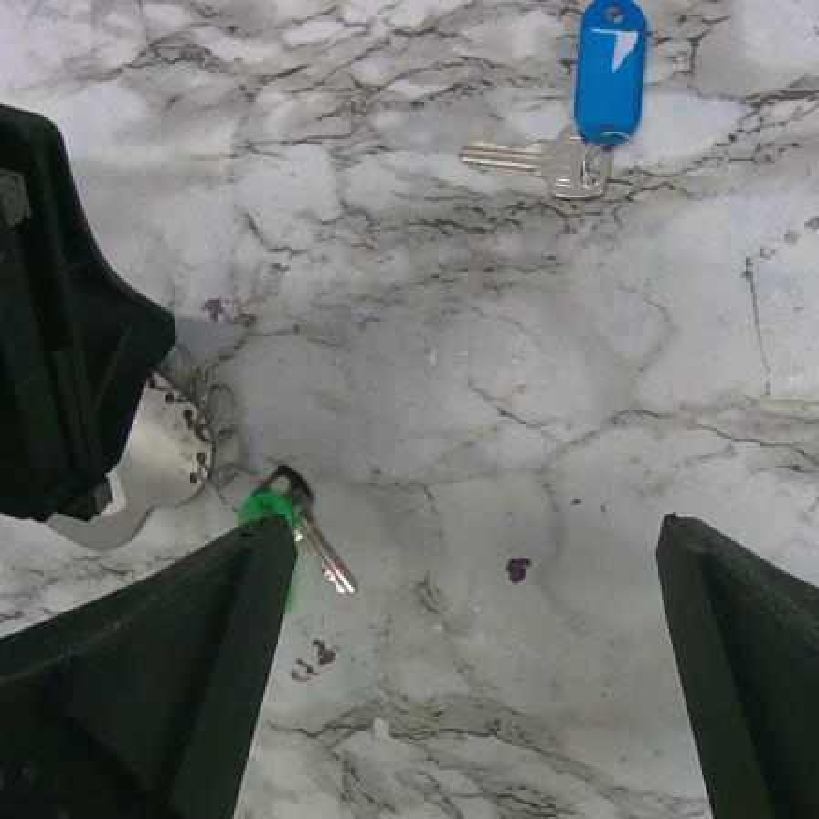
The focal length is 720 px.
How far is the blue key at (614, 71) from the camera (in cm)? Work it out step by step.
Actual size ≈ 2.1 cm
Edges: (579, 69), (645, 74)
Size in the image = √((645 − 579)² + (74 − 69)²) = 66 px
Depth = focal length × actual size / size in the image = 720 × 2.1 / 66 = 22.9 cm
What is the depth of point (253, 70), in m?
0.27
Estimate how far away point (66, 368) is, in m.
0.17
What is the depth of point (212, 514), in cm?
27.1
